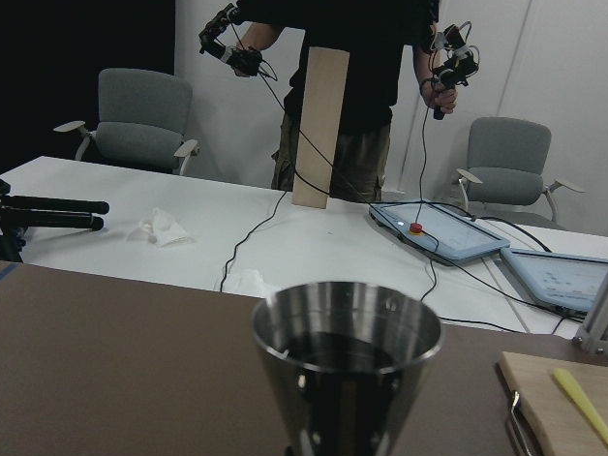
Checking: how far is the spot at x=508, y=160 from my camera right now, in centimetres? 227.7 centimetres from the camera.
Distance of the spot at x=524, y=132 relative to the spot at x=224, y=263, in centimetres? About 191.4 centimetres.
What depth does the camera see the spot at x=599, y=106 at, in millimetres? The depth is 2324 millimetres.
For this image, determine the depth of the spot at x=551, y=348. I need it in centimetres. The camera is 58.0 centimetres from the spot at x=551, y=348.
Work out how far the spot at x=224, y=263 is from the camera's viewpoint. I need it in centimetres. Depth: 87.7 centimetres.
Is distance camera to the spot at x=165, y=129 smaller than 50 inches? no
